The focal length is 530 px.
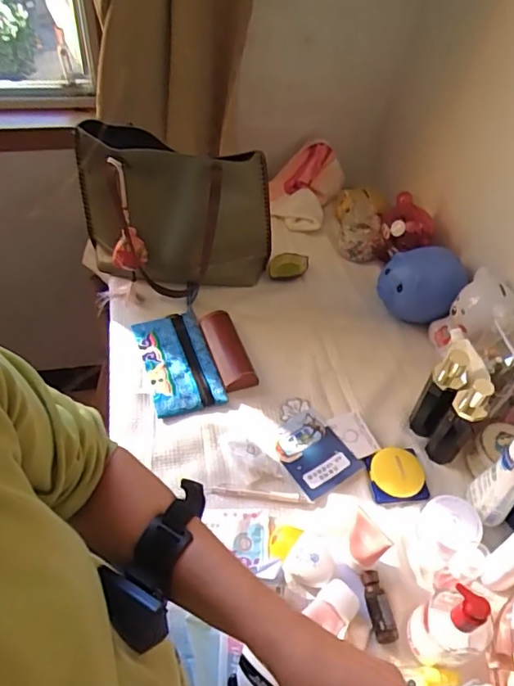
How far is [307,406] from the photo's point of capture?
861mm

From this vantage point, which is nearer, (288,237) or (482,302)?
(482,302)

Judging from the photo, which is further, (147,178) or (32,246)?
(32,246)

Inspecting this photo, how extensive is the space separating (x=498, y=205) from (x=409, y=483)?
1.071m

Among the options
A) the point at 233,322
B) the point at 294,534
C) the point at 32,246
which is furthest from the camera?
the point at 32,246

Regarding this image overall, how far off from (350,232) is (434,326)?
0.261 metres

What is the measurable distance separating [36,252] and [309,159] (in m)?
0.698

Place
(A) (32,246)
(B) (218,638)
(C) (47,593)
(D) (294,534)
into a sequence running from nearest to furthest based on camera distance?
(C) (47,593), (B) (218,638), (D) (294,534), (A) (32,246)

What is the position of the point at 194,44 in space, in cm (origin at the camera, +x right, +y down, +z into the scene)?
(-12.9, -61.5, 109.9)

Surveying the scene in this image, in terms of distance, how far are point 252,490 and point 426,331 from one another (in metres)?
0.449

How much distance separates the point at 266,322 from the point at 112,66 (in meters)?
0.613

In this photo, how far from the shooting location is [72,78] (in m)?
1.171

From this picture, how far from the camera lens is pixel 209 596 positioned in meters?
0.387

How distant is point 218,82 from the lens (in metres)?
1.096

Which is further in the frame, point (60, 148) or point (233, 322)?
point (60, 148)

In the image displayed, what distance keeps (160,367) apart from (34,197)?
620 mm

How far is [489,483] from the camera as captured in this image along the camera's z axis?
71.7 centimetres

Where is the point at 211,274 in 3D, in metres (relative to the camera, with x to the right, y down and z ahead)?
(-0.085, -0.128, 1.000)

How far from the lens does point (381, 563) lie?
0.709 metres

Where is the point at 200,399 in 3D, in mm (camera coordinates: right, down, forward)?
(-91, 91, 857)

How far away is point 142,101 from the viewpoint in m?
1.112

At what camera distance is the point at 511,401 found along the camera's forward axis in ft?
2.630

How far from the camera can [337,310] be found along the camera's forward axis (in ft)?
3.362
